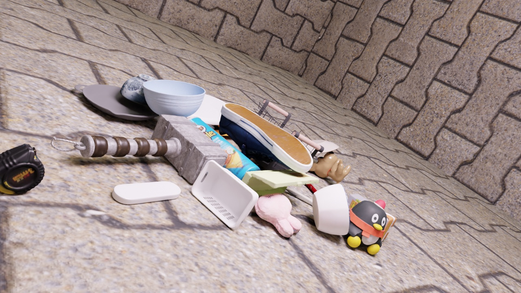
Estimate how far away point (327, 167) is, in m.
1.13
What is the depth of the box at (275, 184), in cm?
85.8
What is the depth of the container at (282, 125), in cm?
108.5
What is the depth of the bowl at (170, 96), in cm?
92.8
